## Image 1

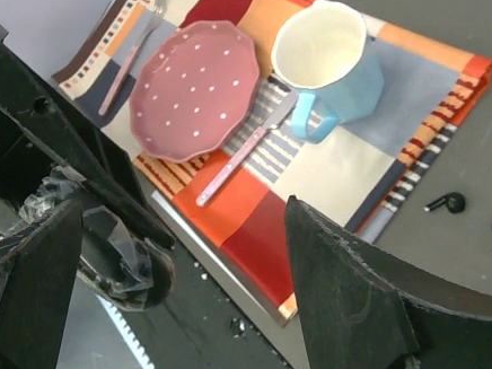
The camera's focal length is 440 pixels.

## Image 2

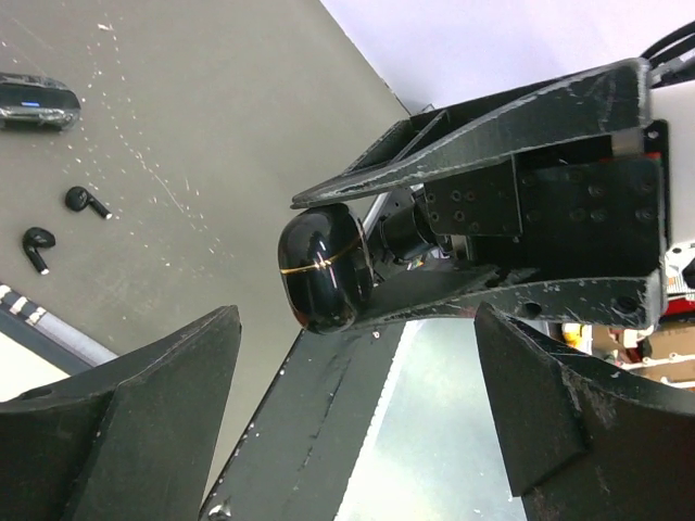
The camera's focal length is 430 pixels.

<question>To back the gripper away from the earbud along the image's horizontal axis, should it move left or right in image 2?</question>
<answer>right</answer>
